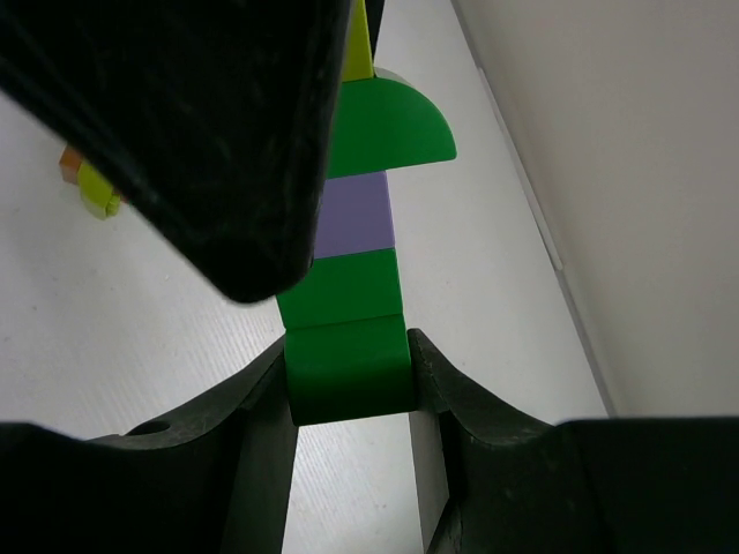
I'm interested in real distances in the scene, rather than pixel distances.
The estimated distance from pixel x=361, y=130 to pixel x=320, y=529 is 12.6 inches.
Weighing pixel x=558, y=420 against pixel x=375, y=458 for camera distance, the nearer is pixel x=375, y=458.
Pixel x=632, y=426 sits 1.3 inches from the camera.
In terms of distance to the camera, between pixel x=320, y=529 and pixel x=484, y=351 the larger belongs to pixel x=484, y=351.
